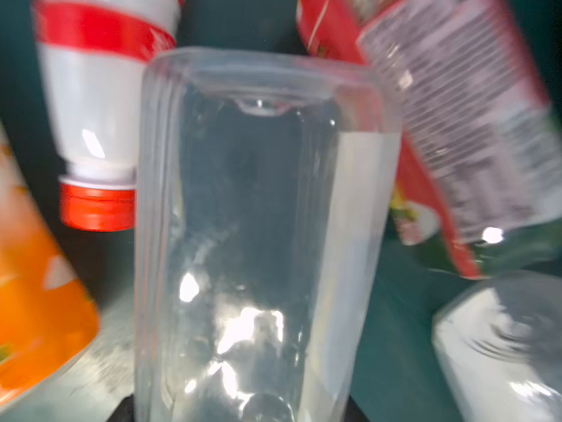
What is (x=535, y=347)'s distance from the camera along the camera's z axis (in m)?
0.15

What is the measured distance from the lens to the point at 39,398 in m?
0.15

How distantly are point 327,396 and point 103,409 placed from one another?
142 mm

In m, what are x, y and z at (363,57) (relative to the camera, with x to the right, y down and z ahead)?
(0.027, -0.049, 0.124)

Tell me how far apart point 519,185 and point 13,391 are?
0.596 feet

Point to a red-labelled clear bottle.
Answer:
[443, 112]

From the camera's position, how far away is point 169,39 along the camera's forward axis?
12.4 cm

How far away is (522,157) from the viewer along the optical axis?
0.413 ft

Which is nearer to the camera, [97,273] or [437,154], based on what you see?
[437,154]

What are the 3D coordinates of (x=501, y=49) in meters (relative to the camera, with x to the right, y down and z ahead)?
(0.069, -0.048, 0.121)

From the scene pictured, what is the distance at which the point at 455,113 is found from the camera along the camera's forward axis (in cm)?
12.2

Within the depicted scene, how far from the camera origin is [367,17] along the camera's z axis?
0.392 feet

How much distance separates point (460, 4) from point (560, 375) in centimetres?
12.7

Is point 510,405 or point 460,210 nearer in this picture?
point 460,210

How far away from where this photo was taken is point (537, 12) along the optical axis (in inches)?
7.46

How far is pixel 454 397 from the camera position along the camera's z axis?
201mm

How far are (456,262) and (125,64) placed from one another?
0.14 m

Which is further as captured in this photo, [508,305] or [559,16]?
[559,16]
